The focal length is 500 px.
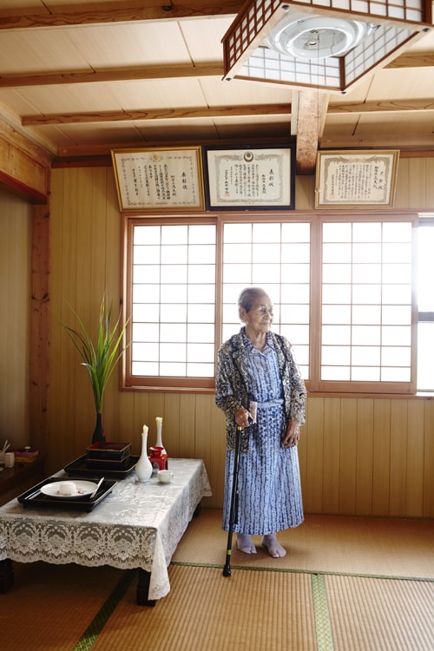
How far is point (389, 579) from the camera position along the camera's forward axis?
2797 mm

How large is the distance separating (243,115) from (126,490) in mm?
2504

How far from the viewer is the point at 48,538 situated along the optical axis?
254 cm

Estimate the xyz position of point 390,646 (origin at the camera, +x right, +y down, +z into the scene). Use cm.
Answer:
(76, 140, 220)

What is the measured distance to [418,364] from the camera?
3.98 m

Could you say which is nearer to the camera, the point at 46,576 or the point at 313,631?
the point at 313,631

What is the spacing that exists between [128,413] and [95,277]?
1.13m

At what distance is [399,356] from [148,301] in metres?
2.01

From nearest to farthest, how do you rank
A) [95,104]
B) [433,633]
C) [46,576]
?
[433,633]
[46,576]
[95,104]

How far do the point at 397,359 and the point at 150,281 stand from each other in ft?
6.68

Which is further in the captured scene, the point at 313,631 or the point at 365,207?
the point at 365,207

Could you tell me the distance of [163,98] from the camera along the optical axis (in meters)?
3.21

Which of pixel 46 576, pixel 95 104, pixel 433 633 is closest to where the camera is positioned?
pixel 433 633

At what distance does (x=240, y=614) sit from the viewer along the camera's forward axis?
2.44m

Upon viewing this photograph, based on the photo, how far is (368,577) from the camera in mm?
2811

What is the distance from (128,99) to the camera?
3.22 m

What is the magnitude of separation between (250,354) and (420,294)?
5.47 ft

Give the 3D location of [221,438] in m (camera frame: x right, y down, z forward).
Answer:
(0.04, 0.88, 3.93)

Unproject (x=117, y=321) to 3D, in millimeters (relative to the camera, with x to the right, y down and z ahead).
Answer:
(-793, -31, 4020)

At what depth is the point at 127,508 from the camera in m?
2.71

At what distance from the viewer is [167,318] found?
13.4 ft

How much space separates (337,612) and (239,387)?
1.29m

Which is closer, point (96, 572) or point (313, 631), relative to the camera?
point (313, 631)
